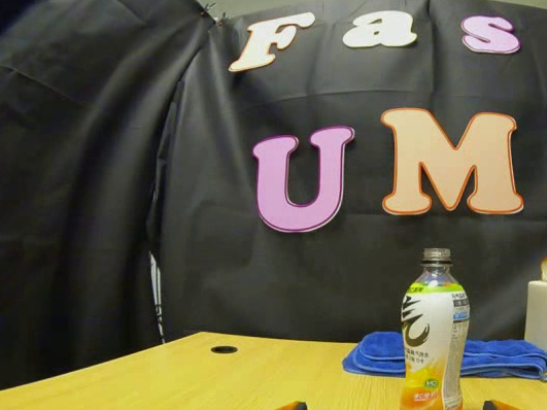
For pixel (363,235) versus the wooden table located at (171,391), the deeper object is pixel (363,235).
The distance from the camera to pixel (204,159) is 92 cm.
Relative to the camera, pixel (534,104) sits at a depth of 65 cm.
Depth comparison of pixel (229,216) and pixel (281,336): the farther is pixel (229,216).
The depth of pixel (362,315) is 69 cm.
